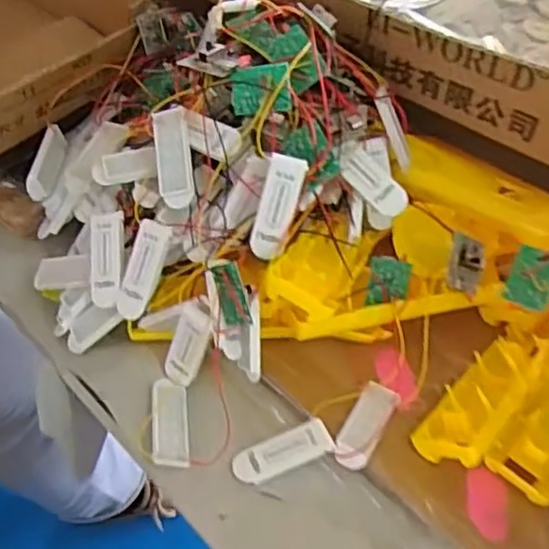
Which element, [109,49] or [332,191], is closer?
[332,191]

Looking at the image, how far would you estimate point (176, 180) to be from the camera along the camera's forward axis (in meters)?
0.385

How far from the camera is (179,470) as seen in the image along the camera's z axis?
366mm

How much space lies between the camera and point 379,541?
0.356 metres

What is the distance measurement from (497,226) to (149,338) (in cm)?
24.0

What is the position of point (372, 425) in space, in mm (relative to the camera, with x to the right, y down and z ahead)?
(57, 88, 391)

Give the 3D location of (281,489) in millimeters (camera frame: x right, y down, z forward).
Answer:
(4, 119, 369)

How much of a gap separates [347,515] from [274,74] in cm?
24.8

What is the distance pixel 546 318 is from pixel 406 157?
13.8 centimetres

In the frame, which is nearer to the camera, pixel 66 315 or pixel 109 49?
pixel 66 315

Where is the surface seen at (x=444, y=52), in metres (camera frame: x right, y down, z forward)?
(0.103, -0.134, 0.408)

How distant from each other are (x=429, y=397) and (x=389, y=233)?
10.8 centimetres

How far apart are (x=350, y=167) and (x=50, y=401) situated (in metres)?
0.236

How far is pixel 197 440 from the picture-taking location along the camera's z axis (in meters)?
0.379

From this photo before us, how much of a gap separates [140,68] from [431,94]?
0.676 feet

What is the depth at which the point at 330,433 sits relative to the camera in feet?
1.264

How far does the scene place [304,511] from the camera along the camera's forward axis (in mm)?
361

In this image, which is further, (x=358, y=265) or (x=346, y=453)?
(x=358, y=265)

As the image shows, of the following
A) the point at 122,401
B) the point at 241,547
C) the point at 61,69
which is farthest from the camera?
the point at 61,69

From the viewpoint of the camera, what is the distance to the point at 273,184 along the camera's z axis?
0.370m

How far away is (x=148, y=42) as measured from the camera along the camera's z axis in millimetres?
478

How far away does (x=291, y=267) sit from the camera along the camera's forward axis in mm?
385

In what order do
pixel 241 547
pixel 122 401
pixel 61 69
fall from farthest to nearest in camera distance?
pixel 61 69
pixel 122 401
pixel 241 547
